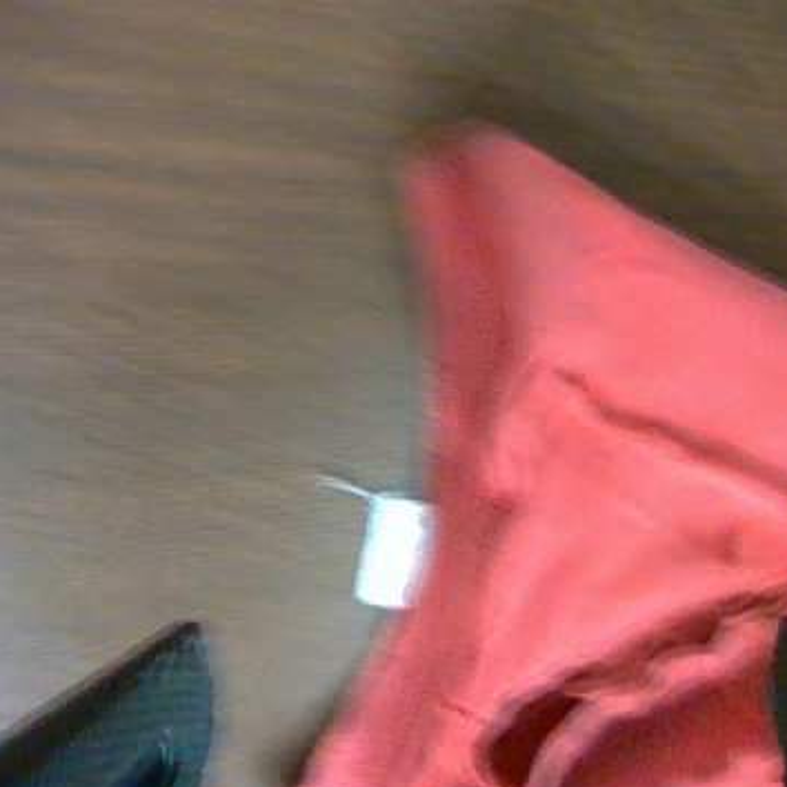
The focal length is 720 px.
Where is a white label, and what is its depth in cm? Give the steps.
Position in the image: (396, 525)
Edges: (364, 546), (423, 556)
Apparent span = sqrt((423 - 364)**2 + (556 - 546)**2) = 60 px
Real span ~ 1.6 cm
Distance from the camera = focal length * real span / apparent span = 720 * 1.6 / 60 = 19.2 cm
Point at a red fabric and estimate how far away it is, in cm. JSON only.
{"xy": [683, 432], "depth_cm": 19.4}
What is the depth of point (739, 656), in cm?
23.1
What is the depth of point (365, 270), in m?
0.160
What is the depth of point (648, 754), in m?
0.216
